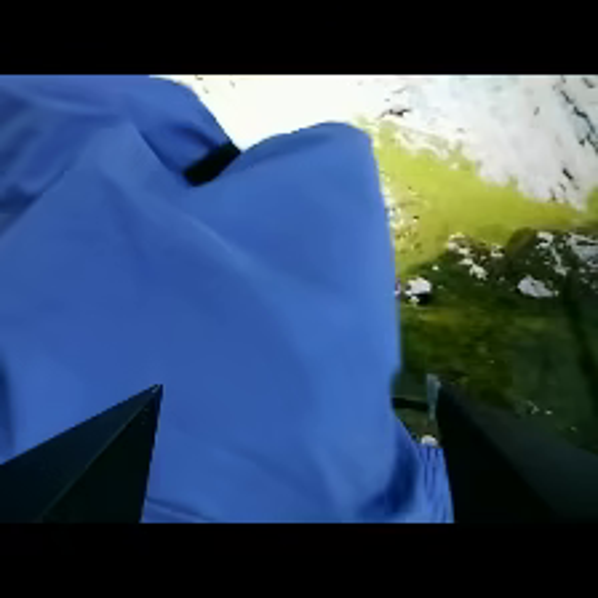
the spot at pixel (x=559, y=164) camera distance = 17 in.
the spot at pixel (x=561, y=156) camera distance = 17 in.
the spot at pixel (x=465, y=100) camera distance = 16 in.
the spot at pixel (x=476, y=169) camera distance = 16 in.
the spot at pixel (x=407, y=198) camera distance = 16 in.
the spot at pixel (x=265, y=94) camera distance = 15 in.
